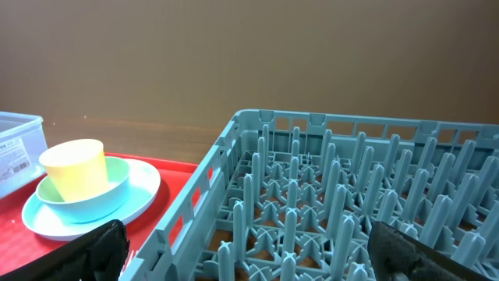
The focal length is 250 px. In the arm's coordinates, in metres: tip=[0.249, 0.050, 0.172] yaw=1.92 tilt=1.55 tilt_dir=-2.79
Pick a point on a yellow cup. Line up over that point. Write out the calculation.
Yellow cup: pixel (73, 160)
Where the gripper would land: below the image
Error right in the image ≈ -0.227 m
Error up in the image ≈ 0.212 m
Image right, in the arm's axes = (cos(yaw), sin(yaw)) = (cos(1.92), sin(1.92)) = (-0.342, 0.940)
Image up, in the arm's axes = (-sin(yaw), cos(yaw)) = (-0.940, -0.342)
Move = error right × image right + error up × image up = -0.227 × (-0.342, 0.940) + 0.212 × (-0.940, -0.342) = (-0.122, -0.286) m
Target = tip + move = (0.249, 0.050) + (-0.122, -0.286) = (0.127, -0.236) m
Distance to move = √((-0.122)² + (-0.286)²) = 0.311 m
Already lined up (within 0.02 m)? 0.311 ≥ 0.02, so no
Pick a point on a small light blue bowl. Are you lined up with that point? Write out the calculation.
Small light blue bowl: pixel (83, 211)
Where the gripper would land: below the image
Error right in the image ≈ -0.208 m
Error up in the image ≈ 0.177 m
Image right, in the arm's axes = (cos(yaw), sin(yaw)) = (cos(1.92), sin(1.92)) = (-0.342, 0.940)
Image up, in the arm's axes = (-sin(yaw), cos(yaw)) = (-0.940, -0.342)
Move = error right × image right + error up × image up = -0.208 × (-0.342, 0.940) + 0.177 × (-0.940, -0.342) = (-0.095, -0.256) m
Target = tip + move = (0.249, 0.050) + (-0.095, -0.256) = (0.154, -0.206) m
Distance to move = √((-0.095)² + (-0.256)²) = 0.273 m
Lined up (within 0.02 m)? 0.273 ≥ 0.02, so no
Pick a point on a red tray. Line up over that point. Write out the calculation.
Red tray: pixel (25, 246)
Where the gripper would land: below the image
Error right in the image ≈ -0.277 m
Error up in the image ≈ 0.153 m
Image right, in the arm's axes = (cos(yaw), sin(yaw)) = (cos(1.92), sin(1.92)) = (-0.342, 0.940)
Image up, in the arm's axes = (-sin(yaw), cos(yaw)) = (-0.940, -0.342)
Move = error right × image right + error up × image up = -0.277 × (-0.342, 0.940) + 0.153 × (-0.940, -0.342) = (-0.049, -0.313) m
Target = tip + move = (0.249, 0.050) + (-0.049, -0.313) = (0.200, -0.263) m
Distance to move = √((-0.049)² + (-0.313)²) = 0.317 m
Already lined up (within 0.02 m)? 0.317 ≥ 0.02, so no
